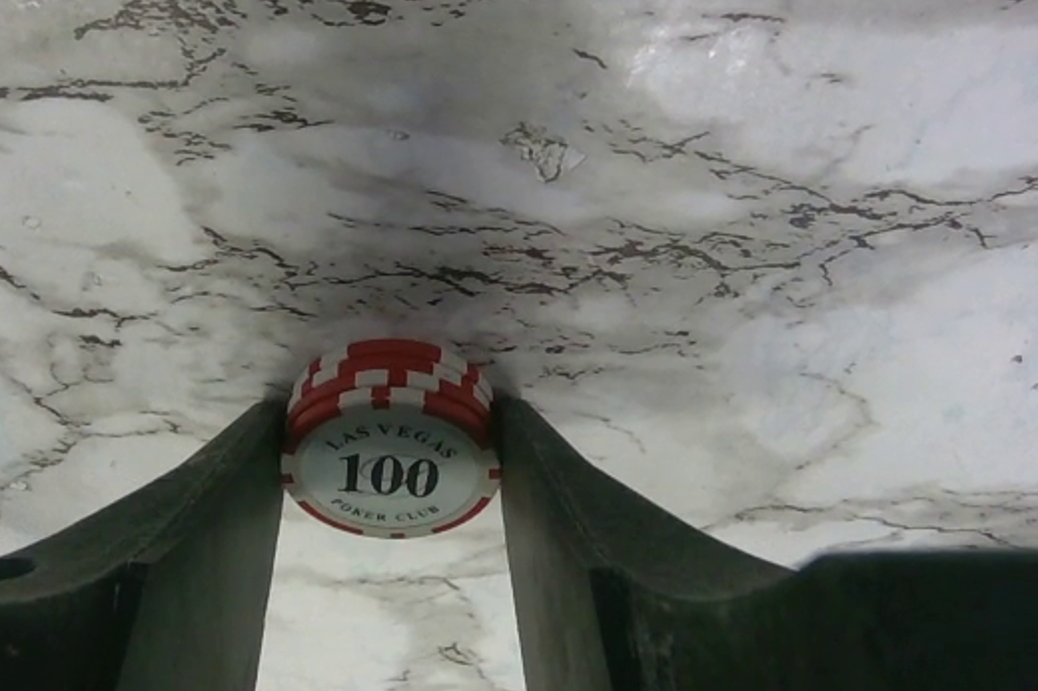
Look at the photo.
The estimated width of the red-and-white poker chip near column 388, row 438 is 3.6 cm.
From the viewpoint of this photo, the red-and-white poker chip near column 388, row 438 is 13.6 cm away.
